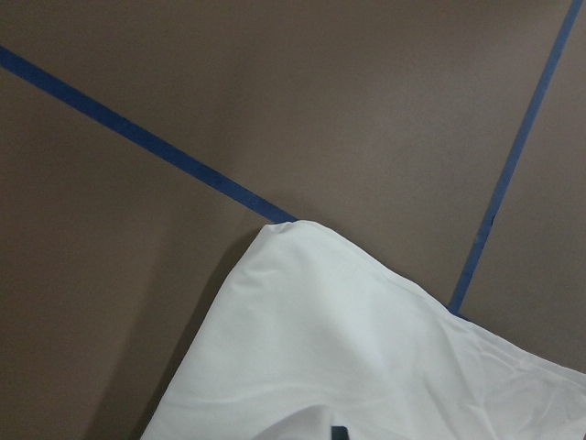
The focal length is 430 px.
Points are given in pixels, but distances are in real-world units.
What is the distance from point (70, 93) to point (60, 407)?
0.571 ft

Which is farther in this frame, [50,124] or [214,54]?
[214,54]

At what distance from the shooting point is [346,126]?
0.951ft

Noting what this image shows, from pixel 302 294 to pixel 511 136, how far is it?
209 millimetres

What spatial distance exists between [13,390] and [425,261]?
0.263m

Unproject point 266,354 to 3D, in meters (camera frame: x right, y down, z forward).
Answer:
(-0.016, 0.081, 0.261)

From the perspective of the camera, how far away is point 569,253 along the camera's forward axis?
0.345 m

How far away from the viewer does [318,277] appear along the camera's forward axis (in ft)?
0.892

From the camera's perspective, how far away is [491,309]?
0.319m

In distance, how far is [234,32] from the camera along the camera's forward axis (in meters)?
0.271

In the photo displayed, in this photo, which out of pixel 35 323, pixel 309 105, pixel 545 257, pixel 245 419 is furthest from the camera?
pixel 545 257

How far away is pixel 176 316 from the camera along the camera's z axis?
25.2 cm

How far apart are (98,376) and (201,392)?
58 millimetres

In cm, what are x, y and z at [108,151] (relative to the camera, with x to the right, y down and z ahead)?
(-10.6, -4.1, 24.5)

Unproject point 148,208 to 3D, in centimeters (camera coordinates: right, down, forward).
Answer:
(-8.5, -0.8, 25.0)

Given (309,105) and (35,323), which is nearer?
(35,323)

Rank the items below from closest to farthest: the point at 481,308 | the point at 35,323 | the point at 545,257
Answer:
the point at 35,323, the point at 481,308, the point at 545,257

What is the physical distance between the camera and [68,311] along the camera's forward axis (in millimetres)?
234

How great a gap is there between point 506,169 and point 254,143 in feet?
0.653

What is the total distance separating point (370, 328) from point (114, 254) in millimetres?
167

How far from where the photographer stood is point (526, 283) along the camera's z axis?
331mm

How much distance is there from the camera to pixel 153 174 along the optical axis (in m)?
0.252

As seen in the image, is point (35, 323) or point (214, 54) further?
point (214, 54)
